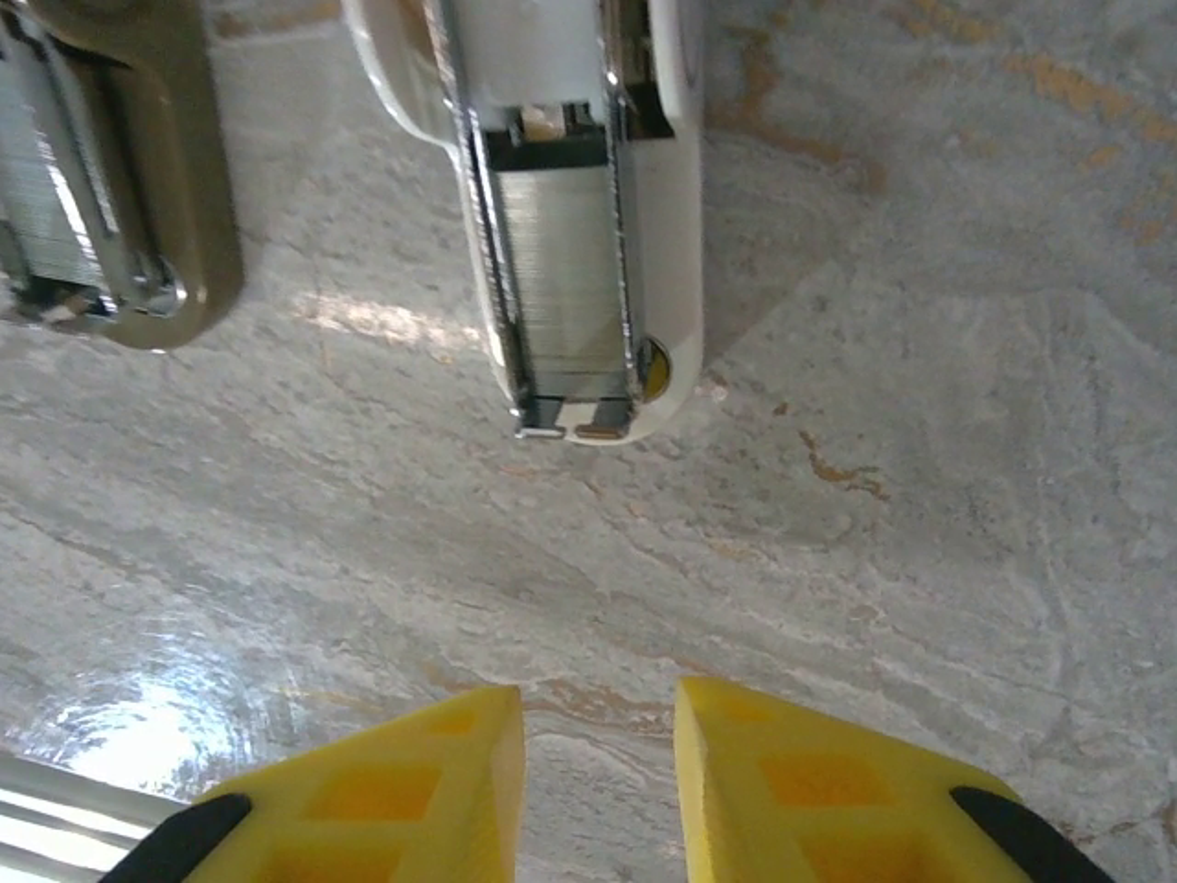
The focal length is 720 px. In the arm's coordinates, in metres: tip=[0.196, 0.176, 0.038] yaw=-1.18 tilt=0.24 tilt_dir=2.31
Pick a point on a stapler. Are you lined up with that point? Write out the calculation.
Stapler: at (561, 105)
Where the gripper would land: (635, 572)
Offset right in the picture ≈ -0.004 m
Offset up in the picture ≈ 0.072 m
Picture right, in the arm's axes = (cos(yaw), sin(yaw)) = (cos(-1.18), sin(-1.18)) = (0.381, -0.925)
Picture up, in the arm's axes = (-sin(yaw), cos(yaw)) = (0.925, 0.381)
Move = offset right × picture right + offset up × picture up = -0.004 × (0.381, -0.925) + 0.072 × (0.925, 0.381) = (0.065, 0.031) m
Goal = tip + move = (0.196, 0.176) + (0.065, 0.031) = (0.261, 0.207) m
Distance to move = √(0.065² + 0.031²) = 0.072 m
Lined up (within 0.02 m)? 0.072 ≥ 0.02, so no
